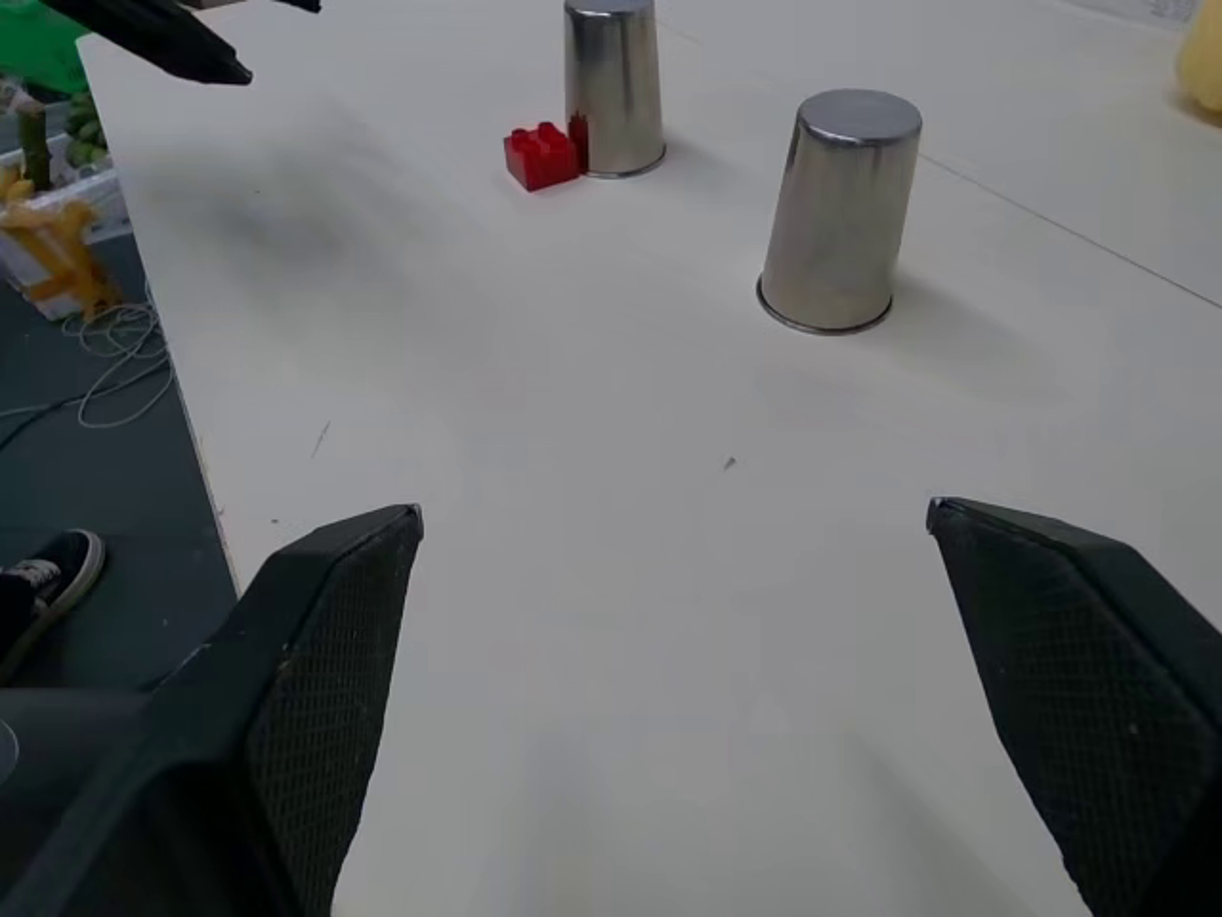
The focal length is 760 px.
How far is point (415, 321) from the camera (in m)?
0.32
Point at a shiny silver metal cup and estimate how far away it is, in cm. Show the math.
Location: (846, 186)
Edges: (818, 330), (860, 89)
Size in the image = sqrt((860 - 818)^2 + (330 - 89)^2) = 245 px
Real size: about 8.7 cm
Distance from the camera = focal length * real size / size in the image = 760 * 8.7 / 245 = 27.0 cm
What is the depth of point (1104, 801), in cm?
6.8
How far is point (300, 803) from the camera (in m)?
0.06
